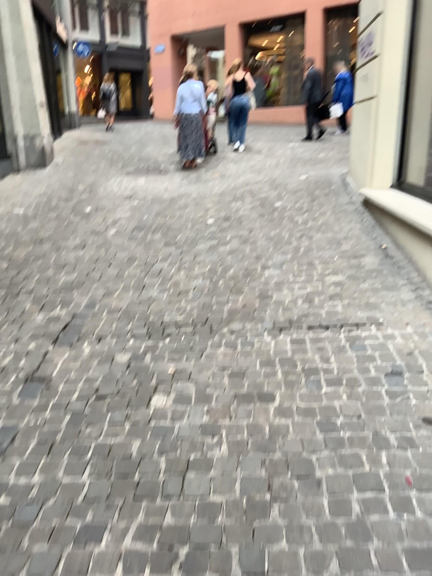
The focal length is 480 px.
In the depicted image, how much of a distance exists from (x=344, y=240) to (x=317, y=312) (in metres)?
1.41

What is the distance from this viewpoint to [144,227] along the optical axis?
15.6 ft

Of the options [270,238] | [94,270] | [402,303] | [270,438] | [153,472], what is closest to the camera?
[153,472]

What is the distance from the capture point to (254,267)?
3807mm

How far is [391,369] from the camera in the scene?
2.37m

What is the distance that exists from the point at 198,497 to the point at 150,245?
2.89m

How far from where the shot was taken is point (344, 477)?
1.76 m

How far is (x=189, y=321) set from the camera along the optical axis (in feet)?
9.94

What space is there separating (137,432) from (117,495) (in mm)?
350

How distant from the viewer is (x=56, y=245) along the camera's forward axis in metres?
4.40

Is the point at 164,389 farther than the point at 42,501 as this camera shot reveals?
Yes

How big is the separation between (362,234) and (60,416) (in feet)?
10.3

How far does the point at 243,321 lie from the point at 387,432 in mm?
1193

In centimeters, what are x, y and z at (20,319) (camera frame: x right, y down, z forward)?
(-130, 25, 320)

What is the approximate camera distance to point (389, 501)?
1647mm

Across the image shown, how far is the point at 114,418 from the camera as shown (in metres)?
2.17

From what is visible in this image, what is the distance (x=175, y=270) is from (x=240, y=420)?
196cm

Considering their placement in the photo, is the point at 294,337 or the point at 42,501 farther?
the point at 294,337

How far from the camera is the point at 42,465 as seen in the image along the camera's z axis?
1.90 m

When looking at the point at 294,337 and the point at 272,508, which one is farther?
the point at 294,337

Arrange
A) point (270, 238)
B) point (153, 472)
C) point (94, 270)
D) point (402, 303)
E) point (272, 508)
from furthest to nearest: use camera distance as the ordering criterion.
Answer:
point (270, 238) > point (94, 270) > point (402, 303) > point (153, 472) > point (272, 508)

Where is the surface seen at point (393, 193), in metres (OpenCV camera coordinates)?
(1.55, -0.76, 4.18)

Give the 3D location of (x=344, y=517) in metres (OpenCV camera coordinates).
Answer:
(0.43, 0.78, 1.60)
